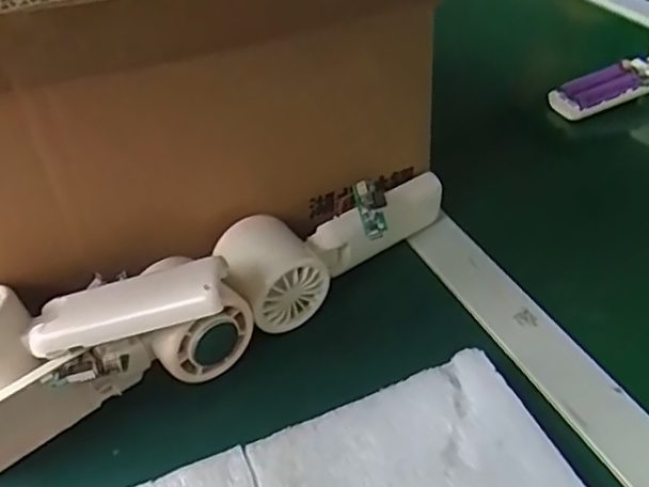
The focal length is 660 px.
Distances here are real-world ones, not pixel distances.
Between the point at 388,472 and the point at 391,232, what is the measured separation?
17.8 centimetres

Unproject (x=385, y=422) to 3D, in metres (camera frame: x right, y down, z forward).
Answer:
(0.032, 0.093, 0.346)

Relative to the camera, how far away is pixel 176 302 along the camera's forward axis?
0.335 m

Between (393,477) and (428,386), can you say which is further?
(428,386)

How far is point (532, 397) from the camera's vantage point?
13.90 inches

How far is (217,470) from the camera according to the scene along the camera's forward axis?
331mm

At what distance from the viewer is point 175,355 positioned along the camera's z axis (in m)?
0.362

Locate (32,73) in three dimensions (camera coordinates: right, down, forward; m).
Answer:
(-0.136, -0.079, 0.310)

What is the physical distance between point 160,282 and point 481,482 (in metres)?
0.189

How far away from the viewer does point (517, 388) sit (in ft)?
1.163

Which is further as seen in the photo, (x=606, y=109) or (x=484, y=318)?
(x=606, y=109)

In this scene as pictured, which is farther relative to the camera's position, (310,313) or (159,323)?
(310,313)

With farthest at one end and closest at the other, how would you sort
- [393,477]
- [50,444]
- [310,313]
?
1. [310,313]
2. [50,444]
3. [393,477]

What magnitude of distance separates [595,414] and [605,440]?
15 mm

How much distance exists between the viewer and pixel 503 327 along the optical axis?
41.1 cm

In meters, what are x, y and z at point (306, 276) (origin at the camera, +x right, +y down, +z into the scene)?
(-0.010, 0.019, 0.395)

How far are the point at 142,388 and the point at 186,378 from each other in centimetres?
2.7

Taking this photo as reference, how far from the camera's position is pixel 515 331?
0.407m

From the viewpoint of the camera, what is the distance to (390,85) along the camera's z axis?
41.1 cm

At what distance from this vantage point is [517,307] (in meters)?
0.419

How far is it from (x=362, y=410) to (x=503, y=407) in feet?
0.240

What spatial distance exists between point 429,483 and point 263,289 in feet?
0.448

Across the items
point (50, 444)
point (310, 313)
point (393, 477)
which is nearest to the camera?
point (393, 477)
